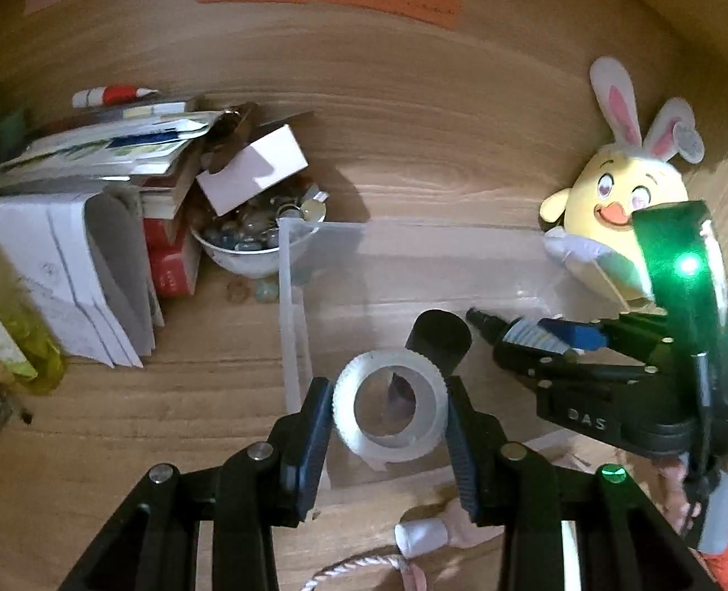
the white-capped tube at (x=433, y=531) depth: 14.6 cm.
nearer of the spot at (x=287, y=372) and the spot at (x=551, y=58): The spot at (x=287, y=372).
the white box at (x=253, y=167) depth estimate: 21.0 cm.
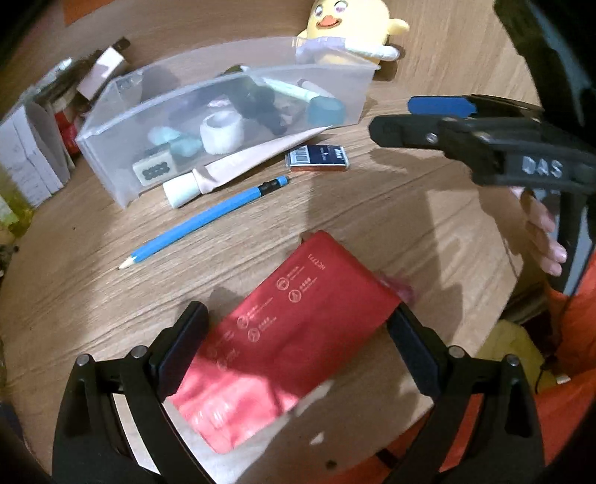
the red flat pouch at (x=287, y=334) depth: 9.7 cm.
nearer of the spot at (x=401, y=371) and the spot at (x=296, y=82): The spot at (x=401, y=371).
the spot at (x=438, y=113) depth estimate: 14.1 cm.
